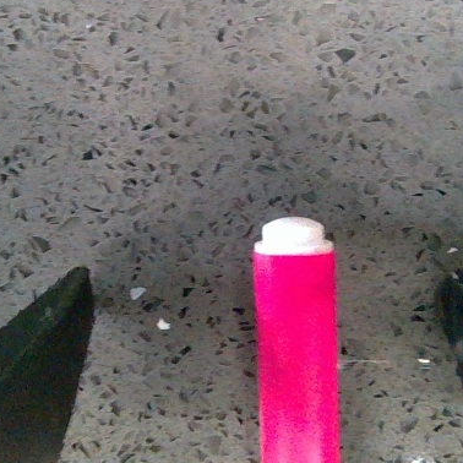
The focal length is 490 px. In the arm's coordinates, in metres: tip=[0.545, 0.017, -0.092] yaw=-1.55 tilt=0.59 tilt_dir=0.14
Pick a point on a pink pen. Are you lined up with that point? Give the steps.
Pink pen: pixel (294, 254)
Going straight down, the gripper lands at: (257, 284)
Error right in the image ≈ 0.007 m
Error up in the image ≈ 0.007 m
Image right, in the arm's axes = (cos(yaw), sin(yaw)) = (cos(-1.55), sin(-1.55)) = (0.021, -1.000)
Image up, in the arm's axes = (-sin(yaw), cos(yaw)) = (1.000, 0.021)
Move = error right × image right + error up × image up = 0.007 × (0.021, -1.000) + 0.007 × (1.000, 0.021) = (0.007, -0.007) m
Goal = tip + move = (0.545, 0.017) + (0.007, -0.007) = (0.552, 0.010) m
Length of the move = √(0.007² + (-0.007)²) = 0.010 m
Lined up (within 0.02 m)? 0.010 < 0.02, so yes
